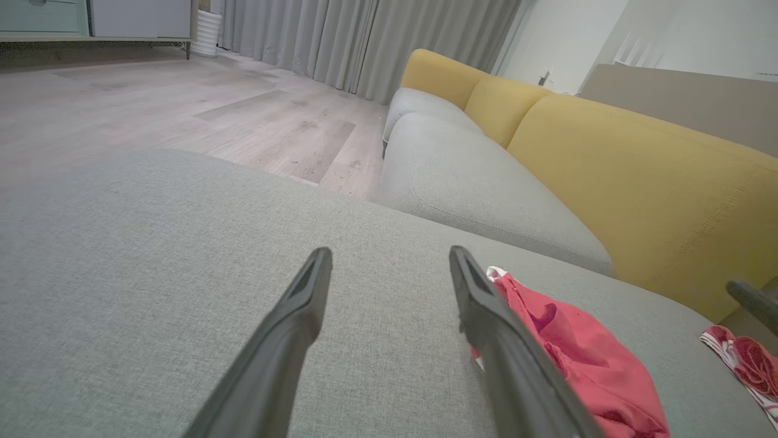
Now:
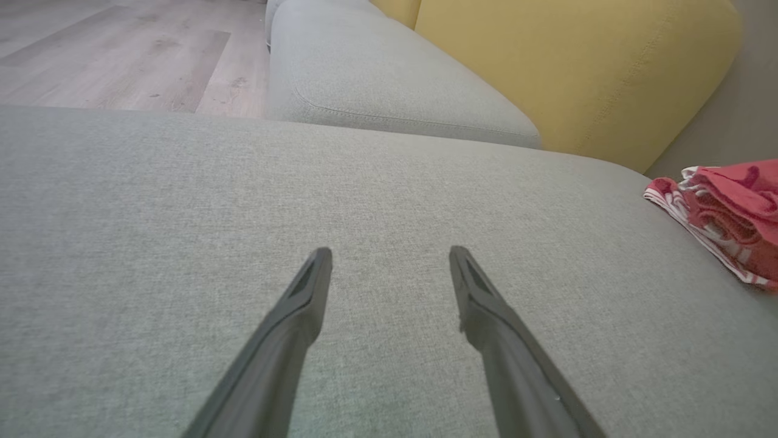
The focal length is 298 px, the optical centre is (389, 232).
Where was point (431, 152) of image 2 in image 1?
[514, 260]
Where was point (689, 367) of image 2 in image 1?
out of view
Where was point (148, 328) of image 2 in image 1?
[357, 320]
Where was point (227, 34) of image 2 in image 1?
[353, 125]
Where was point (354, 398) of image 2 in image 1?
[458, 392]
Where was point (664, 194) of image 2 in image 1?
[720, 342]
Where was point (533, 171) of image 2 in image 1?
[596, 293]
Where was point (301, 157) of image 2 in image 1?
[428, 244]
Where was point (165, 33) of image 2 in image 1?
[310, 117]
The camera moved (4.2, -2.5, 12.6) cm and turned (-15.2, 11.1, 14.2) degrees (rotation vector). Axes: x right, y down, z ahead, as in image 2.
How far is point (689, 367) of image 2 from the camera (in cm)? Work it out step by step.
Same point in image 1: out of view, so can't triangulate
Depth by eye ≈ 18.8 cm
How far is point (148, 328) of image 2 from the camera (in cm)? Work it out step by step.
Same point in image 1: (357, 320)
Lens distortion: small
Without the rotation = (357, 320) rotated by (15.2, -11.1, -14.2) degrees = (313, 253)
Parallax in x = 313 - 148 = 165 px
Pixels from centre = 313 - 389 = -76 px
Depth = (focal length × move right - pixels from centre × move ahead) / parallax = (298 × 4.2 - (-76) × 12.6) / 165 = (1251.6 - (-957.6)) / 165 = 2209.2 / 165 = 13.4 cm
